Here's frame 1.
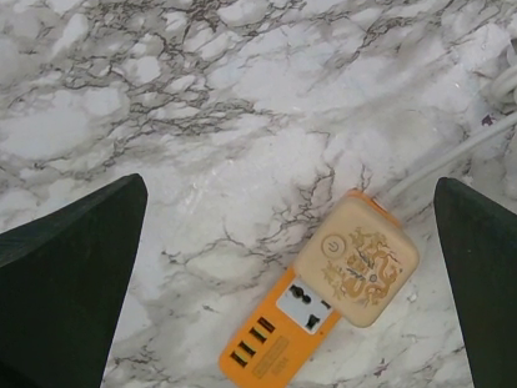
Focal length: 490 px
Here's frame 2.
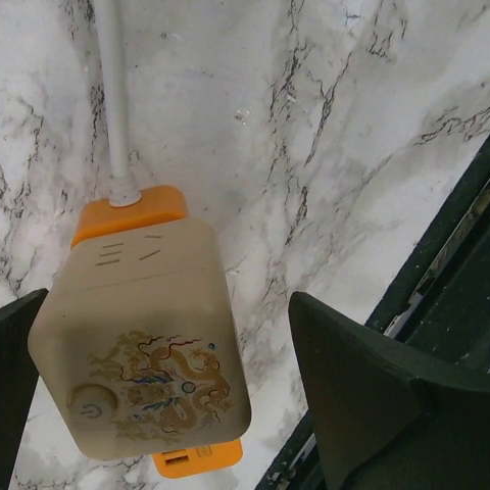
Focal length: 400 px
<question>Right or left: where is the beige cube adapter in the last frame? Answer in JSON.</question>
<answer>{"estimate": "left"}</answer>
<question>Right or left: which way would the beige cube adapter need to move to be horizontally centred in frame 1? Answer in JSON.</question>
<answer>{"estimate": "left"}</answer>
